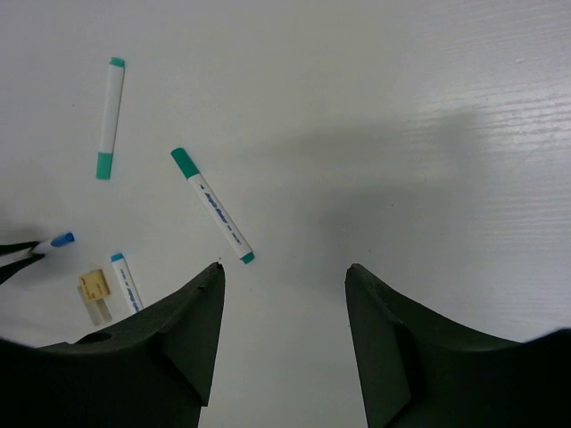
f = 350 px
nearer to lens (the point at column 257, row 35 / the point at column 251, row 351):
the point at column 257, row 35
distance between the point at column 369, row 267 and the point at column 474, row 272:
7.3 cm
the point at column 319, row 411 observed depth:
31.9 cm
estimated 3D distance, the point at column 385, row 95 to the point at column 433, row 290:
14.3 cm
the point at column 369, row 267 depth estimate:
27.2 cm
distance between the point at column 257, row 35 and the point at column 319, row 411:
32.7 cm
